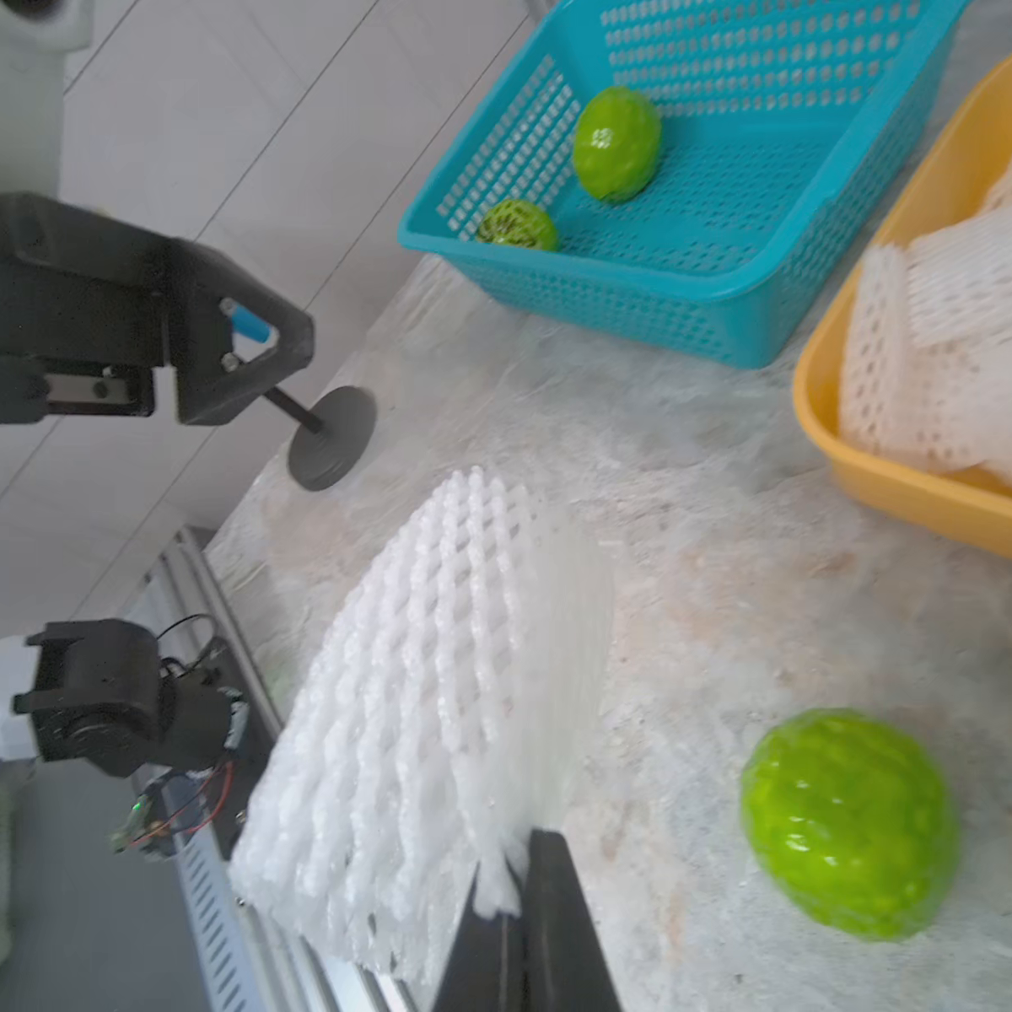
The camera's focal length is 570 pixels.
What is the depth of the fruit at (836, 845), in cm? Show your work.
True size ~ 7.1 cm
Edges: (803, 909), (898, 731)
Size in pixels = sqrt((898 - 803)**2 + (909 - 731)**2) = 202 px
Distance from the camera = focal length * true size / size in pixels = 570 * 7.1 / 202 = 20.0 cm
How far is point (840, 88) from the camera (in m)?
0.393
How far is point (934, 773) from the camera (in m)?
0.209
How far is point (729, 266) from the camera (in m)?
0.413
